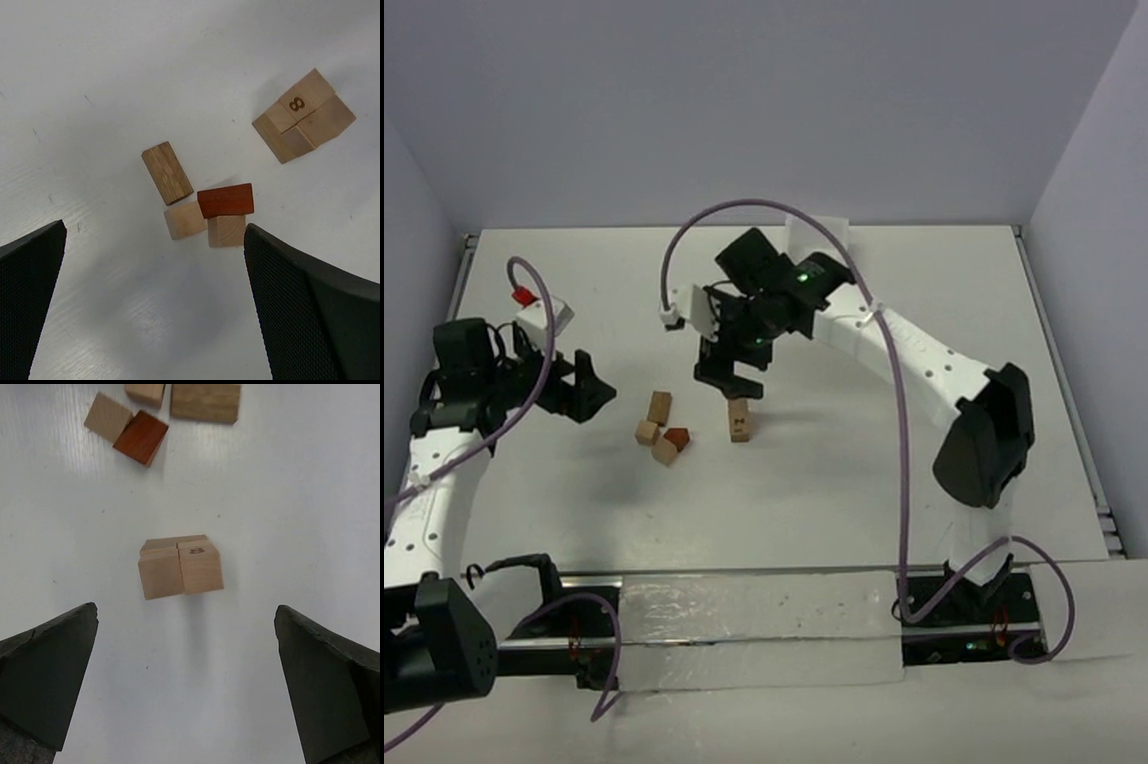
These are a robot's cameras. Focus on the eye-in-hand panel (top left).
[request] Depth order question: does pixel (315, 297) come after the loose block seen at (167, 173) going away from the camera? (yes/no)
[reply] No.
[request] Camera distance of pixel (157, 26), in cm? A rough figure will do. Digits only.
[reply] 36
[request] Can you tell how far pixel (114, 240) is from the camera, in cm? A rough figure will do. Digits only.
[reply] 30
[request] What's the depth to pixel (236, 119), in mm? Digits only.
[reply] 362
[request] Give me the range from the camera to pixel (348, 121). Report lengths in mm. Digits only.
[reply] 288
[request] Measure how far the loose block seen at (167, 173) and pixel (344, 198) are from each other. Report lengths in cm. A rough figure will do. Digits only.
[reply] 22
